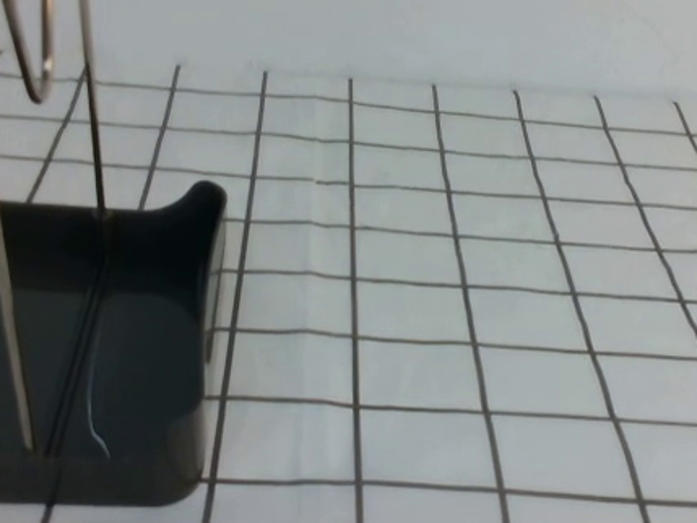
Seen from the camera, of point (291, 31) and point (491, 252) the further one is point (291, 31).
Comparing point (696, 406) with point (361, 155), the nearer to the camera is point (696, 406).
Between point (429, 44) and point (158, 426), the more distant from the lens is point (429, 44).
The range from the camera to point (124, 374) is 36.3cm.
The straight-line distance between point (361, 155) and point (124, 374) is 20.4cm.
